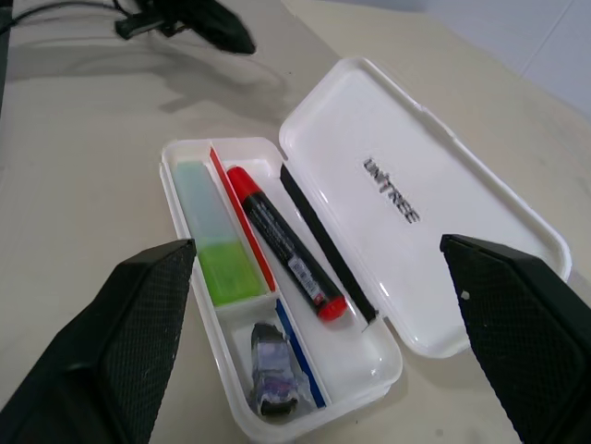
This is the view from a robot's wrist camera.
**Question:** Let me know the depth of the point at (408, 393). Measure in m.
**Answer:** Depth: 0.202 meters.

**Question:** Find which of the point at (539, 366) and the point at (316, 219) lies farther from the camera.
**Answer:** I think the point at (316, 219).

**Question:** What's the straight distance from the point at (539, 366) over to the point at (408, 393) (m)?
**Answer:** I'd say 0.157 meters.

